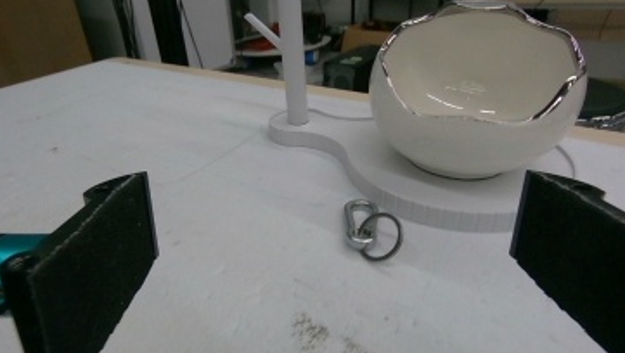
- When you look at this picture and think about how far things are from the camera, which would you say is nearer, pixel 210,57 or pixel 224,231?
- Pixel 224,231.
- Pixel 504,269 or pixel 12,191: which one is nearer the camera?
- Pixel 504,269.
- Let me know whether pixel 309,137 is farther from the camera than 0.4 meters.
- No.
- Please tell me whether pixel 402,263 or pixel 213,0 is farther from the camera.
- Pixel 213,0.
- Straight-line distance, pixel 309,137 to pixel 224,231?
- 0.130 meters.
